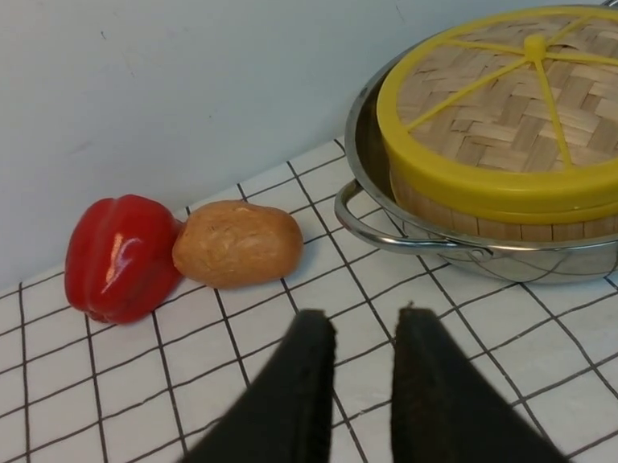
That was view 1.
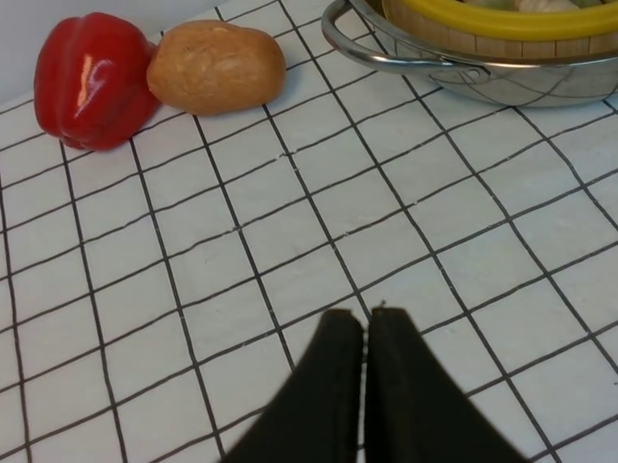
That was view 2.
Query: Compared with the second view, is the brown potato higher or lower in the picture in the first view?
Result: Lower.
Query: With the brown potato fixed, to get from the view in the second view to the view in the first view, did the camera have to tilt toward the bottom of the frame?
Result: No.
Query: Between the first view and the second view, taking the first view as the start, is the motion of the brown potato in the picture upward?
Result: Yes.
